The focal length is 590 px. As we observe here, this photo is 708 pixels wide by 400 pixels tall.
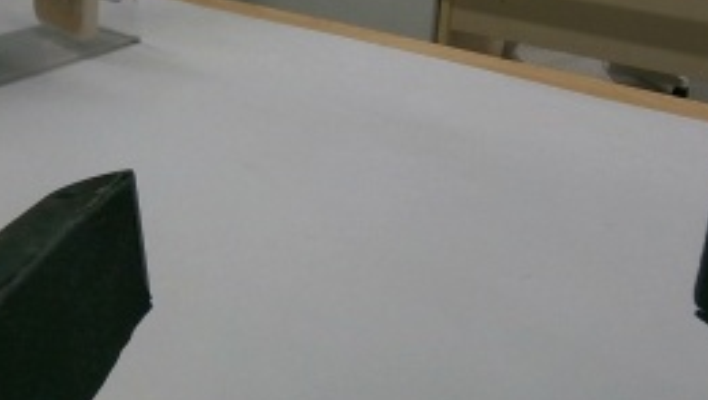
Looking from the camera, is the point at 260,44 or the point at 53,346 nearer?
the point at 53,346

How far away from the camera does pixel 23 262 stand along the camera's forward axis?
67 mm

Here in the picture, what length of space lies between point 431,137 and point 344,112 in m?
0.060

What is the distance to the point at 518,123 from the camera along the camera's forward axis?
371mm

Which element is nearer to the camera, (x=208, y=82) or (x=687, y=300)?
(x=687, y=300)

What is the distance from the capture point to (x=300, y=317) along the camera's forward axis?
0.224 m

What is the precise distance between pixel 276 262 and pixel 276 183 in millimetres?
62

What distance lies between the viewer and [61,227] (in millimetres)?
74

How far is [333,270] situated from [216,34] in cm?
32.9

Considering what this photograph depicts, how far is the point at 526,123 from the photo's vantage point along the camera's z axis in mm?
371

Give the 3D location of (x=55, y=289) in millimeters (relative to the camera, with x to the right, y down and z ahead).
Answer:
(-35, 10, 71)

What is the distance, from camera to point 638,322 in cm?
22.7

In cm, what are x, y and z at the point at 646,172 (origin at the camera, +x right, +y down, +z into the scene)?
(16.2, -1.5, 32.2)

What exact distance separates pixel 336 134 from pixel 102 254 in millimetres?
274

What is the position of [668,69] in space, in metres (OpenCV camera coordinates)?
(0.734, -0.305, 1.342)

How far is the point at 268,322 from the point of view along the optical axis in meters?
0.221

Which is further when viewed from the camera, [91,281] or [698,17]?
[698,17]

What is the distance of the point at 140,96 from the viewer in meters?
0.385

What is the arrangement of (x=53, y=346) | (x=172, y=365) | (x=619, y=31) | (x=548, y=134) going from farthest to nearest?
(x=619, y=31) > (x=548, y=134) > (x=172, y=365) > (x=53, y=346)

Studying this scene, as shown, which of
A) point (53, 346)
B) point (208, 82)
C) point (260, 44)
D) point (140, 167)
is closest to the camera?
point (53, 346)

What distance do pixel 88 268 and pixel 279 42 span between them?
0.438 m

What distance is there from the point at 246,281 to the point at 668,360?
15.8cm

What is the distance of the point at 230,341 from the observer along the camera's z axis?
213 millimetres
